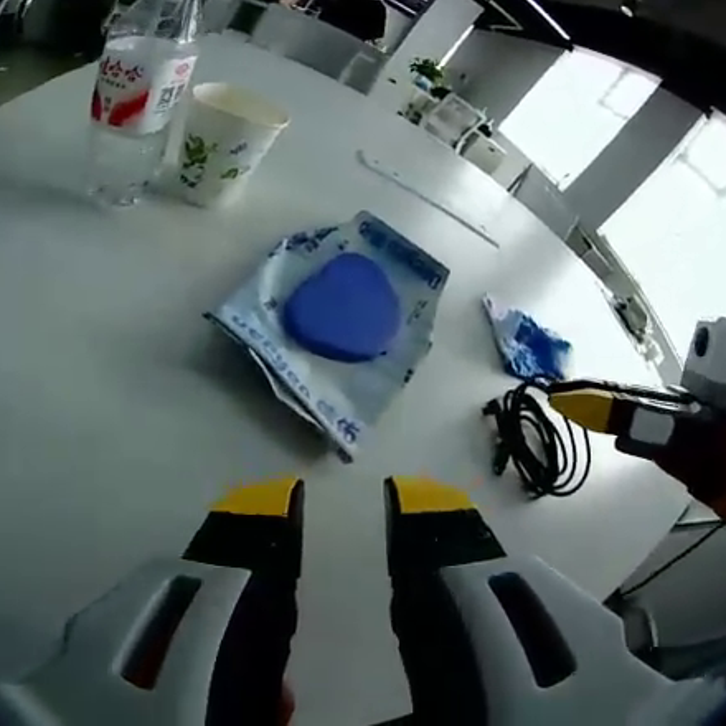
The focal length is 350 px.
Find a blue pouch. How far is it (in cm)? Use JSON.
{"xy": [337, 309], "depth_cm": 22.8}
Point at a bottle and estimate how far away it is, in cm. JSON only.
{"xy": [142, 86], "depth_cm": 12.7}
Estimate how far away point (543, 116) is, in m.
3.108
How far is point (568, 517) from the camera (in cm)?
24.4
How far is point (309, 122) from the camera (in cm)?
46.0
